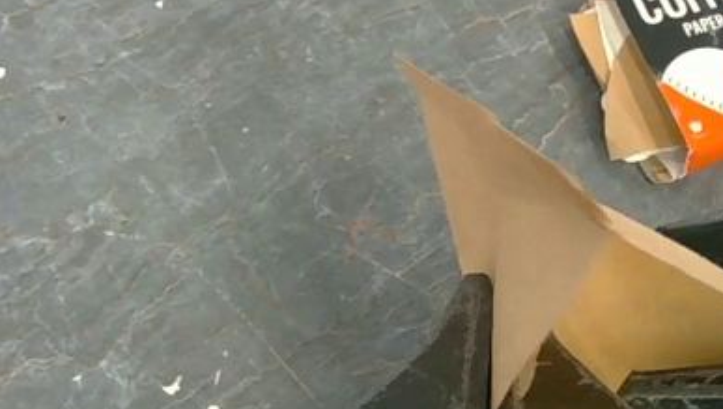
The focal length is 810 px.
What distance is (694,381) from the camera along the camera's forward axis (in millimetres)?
153

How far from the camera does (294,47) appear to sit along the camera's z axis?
53.2 centimetres

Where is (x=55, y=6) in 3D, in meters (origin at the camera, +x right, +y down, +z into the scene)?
(-0.177, -0.117, 0.511)

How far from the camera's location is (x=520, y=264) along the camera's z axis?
129 millimetres

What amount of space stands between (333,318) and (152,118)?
158 mm

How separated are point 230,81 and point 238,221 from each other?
3.55 inches

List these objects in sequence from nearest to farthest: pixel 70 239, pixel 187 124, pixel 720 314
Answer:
pixel 720 314, pixel 70 239, pixel 187 124

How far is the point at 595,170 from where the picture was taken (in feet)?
1.789

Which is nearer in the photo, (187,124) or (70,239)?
(70,239)

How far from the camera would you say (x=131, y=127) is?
49.5 centimetres

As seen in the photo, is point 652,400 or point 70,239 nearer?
point 652,400

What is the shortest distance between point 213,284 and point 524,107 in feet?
0.775

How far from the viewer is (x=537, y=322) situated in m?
0.109

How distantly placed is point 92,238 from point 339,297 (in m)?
0.137

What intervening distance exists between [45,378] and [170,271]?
0.262 feet

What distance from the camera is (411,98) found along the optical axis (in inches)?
21.10

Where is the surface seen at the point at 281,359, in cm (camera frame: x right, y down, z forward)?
(-4.3, 8.6, 46.6)

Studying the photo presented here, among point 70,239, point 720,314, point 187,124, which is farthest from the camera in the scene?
point 187,124

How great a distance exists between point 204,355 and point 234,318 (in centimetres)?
2.5

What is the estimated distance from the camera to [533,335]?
10.7cm

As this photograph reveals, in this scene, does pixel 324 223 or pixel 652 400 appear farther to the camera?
pixel 324 223

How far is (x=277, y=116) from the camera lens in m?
0.514

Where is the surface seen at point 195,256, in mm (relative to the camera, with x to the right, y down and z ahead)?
(-91, 29, 477)
